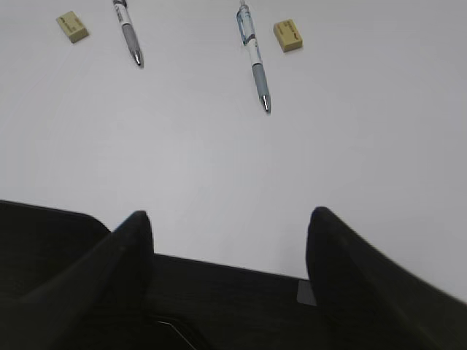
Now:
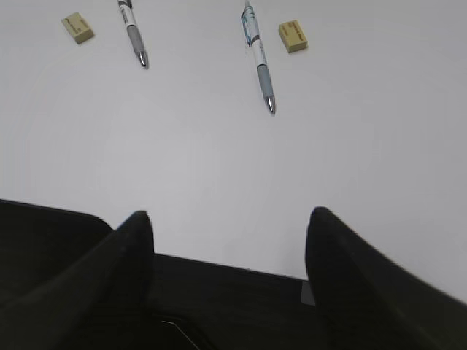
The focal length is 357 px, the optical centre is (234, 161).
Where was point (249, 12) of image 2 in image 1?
[245, 11]
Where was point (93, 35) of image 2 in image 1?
[87, 34]
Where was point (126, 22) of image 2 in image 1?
[121, 21]
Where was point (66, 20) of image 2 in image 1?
[61, 18]
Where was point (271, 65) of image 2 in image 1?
[266, 65]
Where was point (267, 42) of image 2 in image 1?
[262, 41]
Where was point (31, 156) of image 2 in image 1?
[25, 156]
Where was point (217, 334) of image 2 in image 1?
[214, 334]
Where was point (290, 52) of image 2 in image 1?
[285, 51]
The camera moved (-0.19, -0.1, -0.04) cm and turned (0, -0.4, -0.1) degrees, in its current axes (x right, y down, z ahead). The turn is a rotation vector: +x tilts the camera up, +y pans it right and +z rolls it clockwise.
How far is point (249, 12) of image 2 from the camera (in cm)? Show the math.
Match in image 1: (245, 11)
Lens distortion: small
Corrected for the turn = (245, 11) rotated by (0, 0.4, 0.1) degrees = (248, 11)
Shift in x = 248 - 249 = -1 px, too small to triangulate
Estimated depth ~ 40.1 cm
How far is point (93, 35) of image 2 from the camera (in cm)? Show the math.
Match in image 1: (87, 34)
Lens distortion: small
Corrected for the turn = (87, 34) rotated by (0, 0.4, 0.1) degrees = (90, 34)
Shift in x = 90 - 93 = -3 px, too small to triangulate
Estimated depth ~ 40.4 cm
